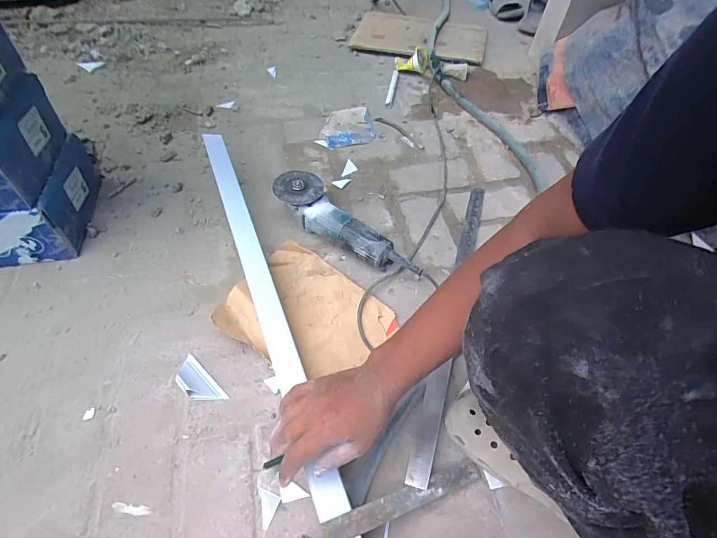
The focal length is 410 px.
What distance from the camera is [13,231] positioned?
0.724 m

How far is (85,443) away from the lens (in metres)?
0.597

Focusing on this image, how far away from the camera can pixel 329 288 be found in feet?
2.398

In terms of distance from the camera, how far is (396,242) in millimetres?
811

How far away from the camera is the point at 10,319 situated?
2.392 feet

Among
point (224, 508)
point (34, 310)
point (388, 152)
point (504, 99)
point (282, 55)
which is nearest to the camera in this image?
point (224, 508)

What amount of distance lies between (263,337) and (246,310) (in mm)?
60

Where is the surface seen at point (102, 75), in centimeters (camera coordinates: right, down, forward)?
(-72.9, -55.0, 116.2)

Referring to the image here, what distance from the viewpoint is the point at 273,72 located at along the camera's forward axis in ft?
3.850

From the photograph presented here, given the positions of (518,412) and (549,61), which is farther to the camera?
(549,61)

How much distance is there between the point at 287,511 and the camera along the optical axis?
0.546 m

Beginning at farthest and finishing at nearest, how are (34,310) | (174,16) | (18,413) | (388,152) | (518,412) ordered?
(174,16) > (388,152) > (34,310) > (18,413) > (518,412)

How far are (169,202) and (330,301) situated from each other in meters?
0.441

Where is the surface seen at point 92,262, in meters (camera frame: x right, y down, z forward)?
(-0.518, -0.014, 0.796)

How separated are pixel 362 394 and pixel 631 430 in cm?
29.8

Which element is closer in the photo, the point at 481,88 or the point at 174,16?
the point at 481,88

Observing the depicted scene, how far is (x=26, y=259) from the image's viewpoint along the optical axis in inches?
30.12

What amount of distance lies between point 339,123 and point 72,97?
726 mm

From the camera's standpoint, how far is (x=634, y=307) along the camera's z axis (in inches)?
7.64

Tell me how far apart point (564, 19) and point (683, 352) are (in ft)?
4.018

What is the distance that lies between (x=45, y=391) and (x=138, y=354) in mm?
146

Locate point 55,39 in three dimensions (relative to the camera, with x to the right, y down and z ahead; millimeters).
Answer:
(-936, -709, 1262)

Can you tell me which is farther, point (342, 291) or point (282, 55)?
point (282, 55)
